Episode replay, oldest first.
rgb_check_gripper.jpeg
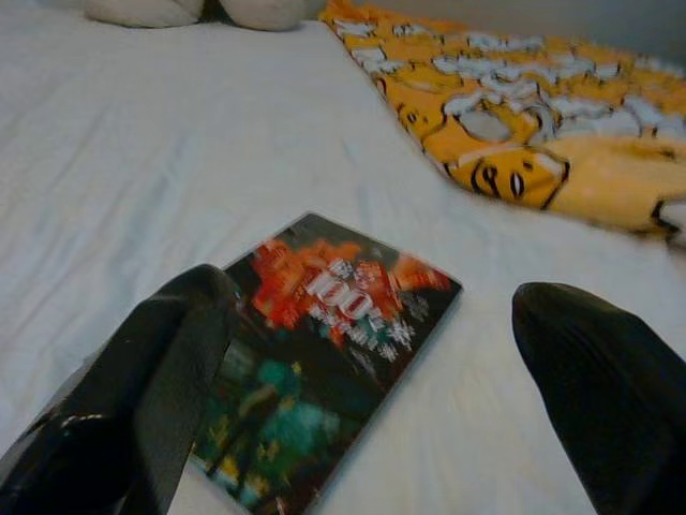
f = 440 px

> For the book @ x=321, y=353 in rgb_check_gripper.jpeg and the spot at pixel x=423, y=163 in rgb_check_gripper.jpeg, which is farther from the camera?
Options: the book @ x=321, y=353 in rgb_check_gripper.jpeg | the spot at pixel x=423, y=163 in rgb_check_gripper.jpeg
the spot at pixel x=423, y=163 in rgb_check_gripper.jpeg
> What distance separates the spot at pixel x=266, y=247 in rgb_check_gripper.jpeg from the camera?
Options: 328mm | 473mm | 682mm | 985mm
328mm
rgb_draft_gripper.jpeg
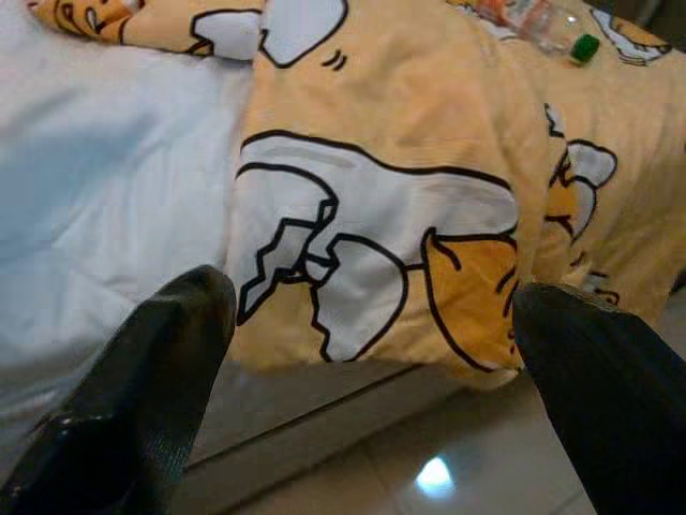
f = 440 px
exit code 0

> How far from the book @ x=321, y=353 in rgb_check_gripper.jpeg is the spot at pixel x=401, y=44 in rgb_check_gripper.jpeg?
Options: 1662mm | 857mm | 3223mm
857mm
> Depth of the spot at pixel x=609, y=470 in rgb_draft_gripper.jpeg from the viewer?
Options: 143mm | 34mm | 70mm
70mm
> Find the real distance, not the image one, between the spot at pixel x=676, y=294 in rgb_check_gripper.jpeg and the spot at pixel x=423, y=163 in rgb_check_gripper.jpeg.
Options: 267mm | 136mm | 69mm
267mm
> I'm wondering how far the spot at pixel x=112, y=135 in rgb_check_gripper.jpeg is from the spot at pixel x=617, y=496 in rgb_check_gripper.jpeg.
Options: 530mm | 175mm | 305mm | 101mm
530mm
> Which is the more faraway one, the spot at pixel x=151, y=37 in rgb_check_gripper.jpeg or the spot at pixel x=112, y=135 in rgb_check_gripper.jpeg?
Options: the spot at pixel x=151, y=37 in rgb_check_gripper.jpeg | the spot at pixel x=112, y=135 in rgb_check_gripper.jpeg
the spot at pixel x=151, y=37 in rgb_check_gripper.jpeg
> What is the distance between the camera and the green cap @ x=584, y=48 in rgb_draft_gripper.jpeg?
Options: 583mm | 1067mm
583mm
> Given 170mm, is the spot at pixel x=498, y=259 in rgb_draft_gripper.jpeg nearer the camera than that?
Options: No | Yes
No
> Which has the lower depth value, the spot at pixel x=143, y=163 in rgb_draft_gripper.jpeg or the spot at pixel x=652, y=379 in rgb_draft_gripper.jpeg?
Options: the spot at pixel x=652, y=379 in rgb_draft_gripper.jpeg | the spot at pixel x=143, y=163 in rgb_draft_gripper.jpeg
the spot at pixel x=652, y=379 in rgb_draft_gripper.jpeg
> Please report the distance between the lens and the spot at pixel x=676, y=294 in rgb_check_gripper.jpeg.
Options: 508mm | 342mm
342mm
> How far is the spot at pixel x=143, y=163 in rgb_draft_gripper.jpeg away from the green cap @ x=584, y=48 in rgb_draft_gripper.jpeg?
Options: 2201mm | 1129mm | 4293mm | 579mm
579mm
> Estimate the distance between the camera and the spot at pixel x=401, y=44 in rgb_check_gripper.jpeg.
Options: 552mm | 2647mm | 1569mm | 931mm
931mm
